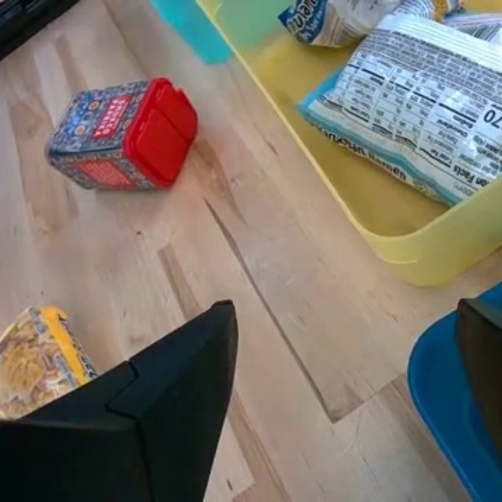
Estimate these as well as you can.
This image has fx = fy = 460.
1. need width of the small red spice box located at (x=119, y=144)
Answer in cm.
9.6 centimetres wide.
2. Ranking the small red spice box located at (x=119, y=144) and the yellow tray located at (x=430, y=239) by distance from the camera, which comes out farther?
Probably the small red spice box.
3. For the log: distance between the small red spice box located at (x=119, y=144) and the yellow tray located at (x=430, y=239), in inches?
Estimated: 8.3 inches.
